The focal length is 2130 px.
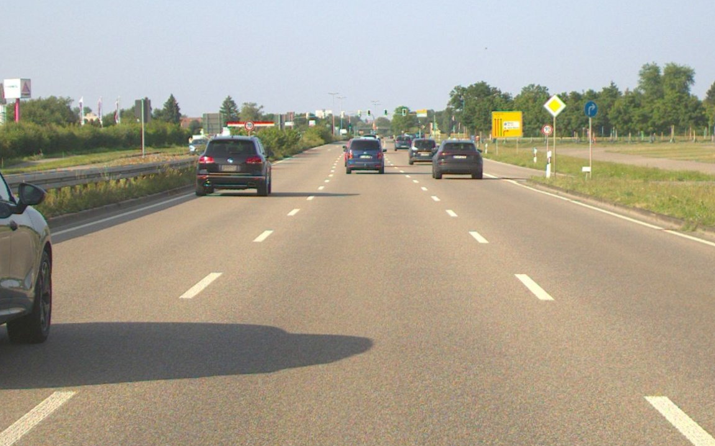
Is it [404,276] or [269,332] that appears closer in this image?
[269,332]

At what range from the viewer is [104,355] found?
1524 centimetres

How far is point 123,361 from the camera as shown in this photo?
48.3 feet

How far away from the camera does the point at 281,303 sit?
20068mm

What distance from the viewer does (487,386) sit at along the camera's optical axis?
13368mm

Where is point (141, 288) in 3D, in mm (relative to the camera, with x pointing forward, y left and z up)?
(21871, 2214, -668)

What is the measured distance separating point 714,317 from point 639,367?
449cm

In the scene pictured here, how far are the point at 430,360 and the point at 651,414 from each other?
3163 mm

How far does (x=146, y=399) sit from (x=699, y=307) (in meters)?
8.58

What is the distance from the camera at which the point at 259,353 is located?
15.3 meters

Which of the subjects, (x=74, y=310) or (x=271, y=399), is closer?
(x=271, y=399)

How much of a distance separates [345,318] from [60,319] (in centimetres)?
244

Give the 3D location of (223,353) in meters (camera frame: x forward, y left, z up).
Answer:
(15.38, 0.96, -0.94)

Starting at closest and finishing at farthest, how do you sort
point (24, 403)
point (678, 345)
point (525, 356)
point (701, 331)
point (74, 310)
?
point (24, 403)
point (525, 356)
point (678, 345)
point (701, 331)
point (74, 310)

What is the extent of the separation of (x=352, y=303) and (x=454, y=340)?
3618mm

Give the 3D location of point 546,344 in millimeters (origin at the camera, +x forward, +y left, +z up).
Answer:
(16175, -1435, -918)

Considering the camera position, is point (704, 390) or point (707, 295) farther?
point (707, 295)

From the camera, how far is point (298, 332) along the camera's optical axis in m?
17.1

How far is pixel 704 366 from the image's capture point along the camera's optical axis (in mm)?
14583

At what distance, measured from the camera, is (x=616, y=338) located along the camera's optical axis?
16840 mm

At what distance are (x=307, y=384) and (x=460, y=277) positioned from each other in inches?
419

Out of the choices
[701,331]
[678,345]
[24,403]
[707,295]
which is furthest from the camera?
[707,295]

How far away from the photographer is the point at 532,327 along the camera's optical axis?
17612mm
